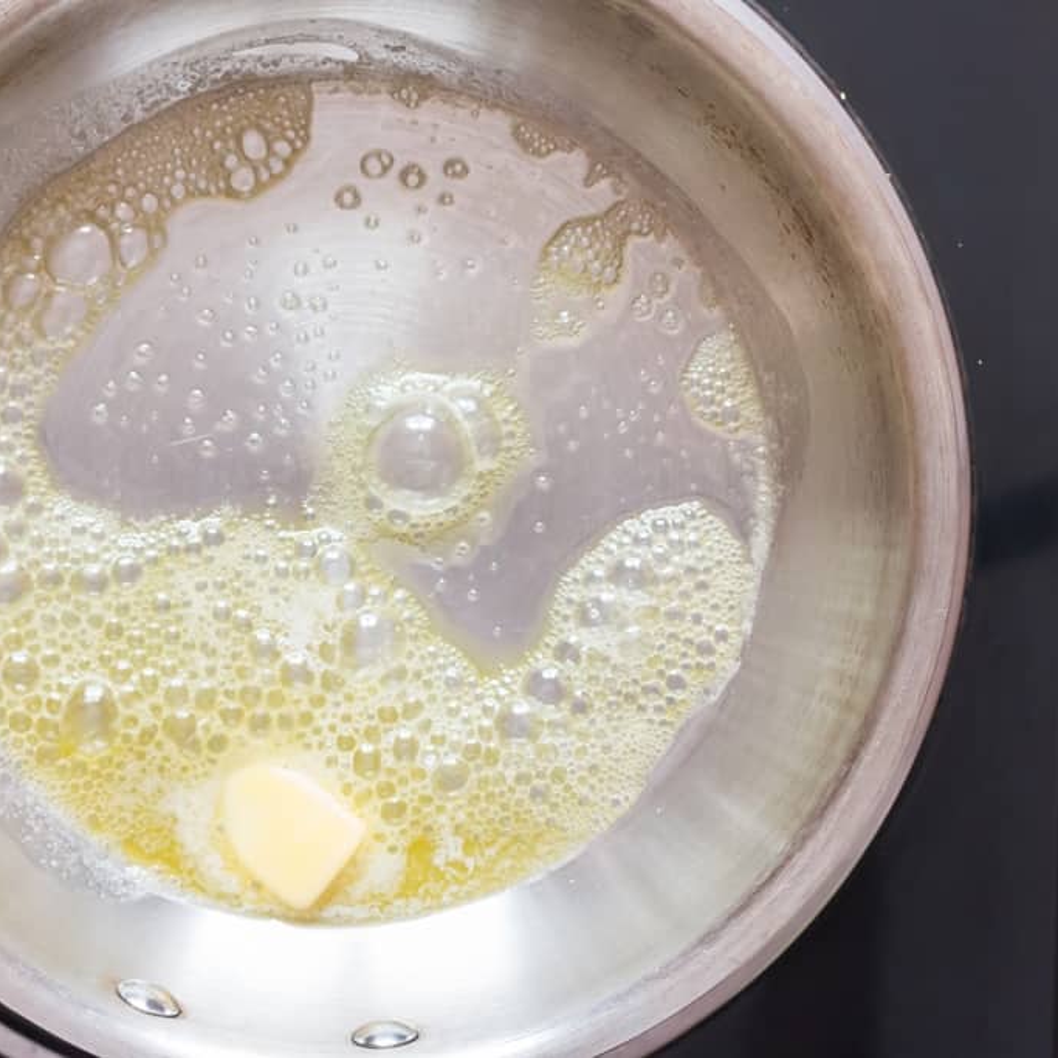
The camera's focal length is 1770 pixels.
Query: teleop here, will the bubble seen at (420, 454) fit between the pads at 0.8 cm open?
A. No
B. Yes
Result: A.
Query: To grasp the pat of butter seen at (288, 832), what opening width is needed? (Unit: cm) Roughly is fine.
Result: 3 cm.
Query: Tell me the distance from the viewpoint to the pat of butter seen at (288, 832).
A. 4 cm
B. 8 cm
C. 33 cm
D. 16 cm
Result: C.
